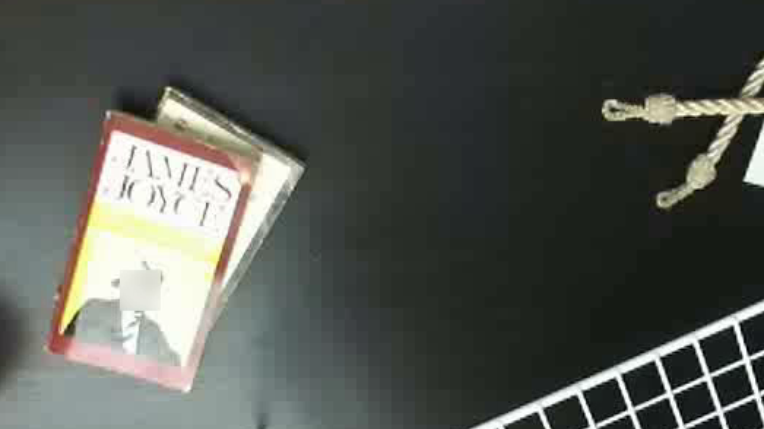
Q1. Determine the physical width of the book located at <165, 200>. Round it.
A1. about 10 centimeters

